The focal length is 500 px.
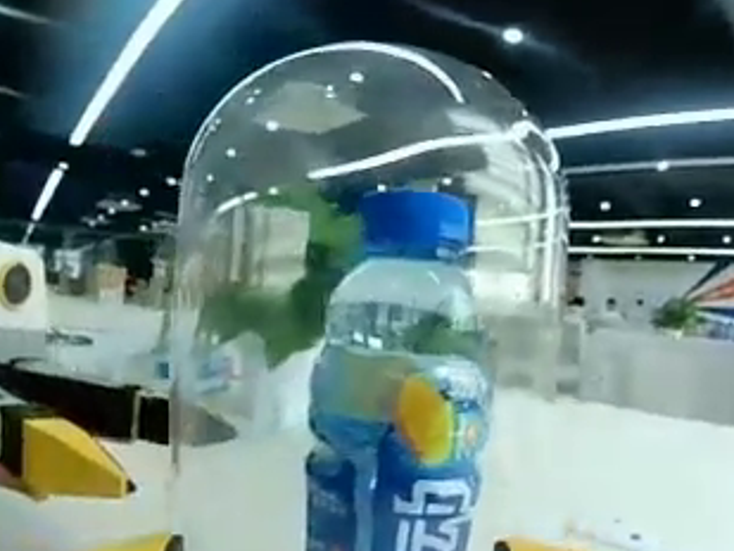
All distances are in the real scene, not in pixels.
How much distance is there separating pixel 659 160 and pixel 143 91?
483.9cm

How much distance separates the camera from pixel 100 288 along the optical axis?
3.569m

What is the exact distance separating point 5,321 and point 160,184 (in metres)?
5.198

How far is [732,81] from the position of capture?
2.822 meters

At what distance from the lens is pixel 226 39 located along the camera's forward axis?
3.310 meters

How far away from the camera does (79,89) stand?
3717mm

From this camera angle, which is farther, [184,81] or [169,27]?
[184,81]

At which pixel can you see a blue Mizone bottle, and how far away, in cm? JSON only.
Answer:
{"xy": [393, 442], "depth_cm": 15.9}

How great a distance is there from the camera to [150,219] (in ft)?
16.109

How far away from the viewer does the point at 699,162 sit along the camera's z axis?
13.223 feet

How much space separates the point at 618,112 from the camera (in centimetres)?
364.9

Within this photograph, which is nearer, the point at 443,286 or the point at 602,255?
the point at 443,286

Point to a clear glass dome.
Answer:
[276,169]

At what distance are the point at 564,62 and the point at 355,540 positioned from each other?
12.318 feet

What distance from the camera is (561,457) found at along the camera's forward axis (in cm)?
58.8

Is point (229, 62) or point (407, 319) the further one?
point (229, 62)

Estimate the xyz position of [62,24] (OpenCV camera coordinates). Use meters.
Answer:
(-2.157, -1.857, 2.824)

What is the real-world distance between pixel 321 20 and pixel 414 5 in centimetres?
63.9

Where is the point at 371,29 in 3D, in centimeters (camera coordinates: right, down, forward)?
(4.9, -169.0, 316.7)
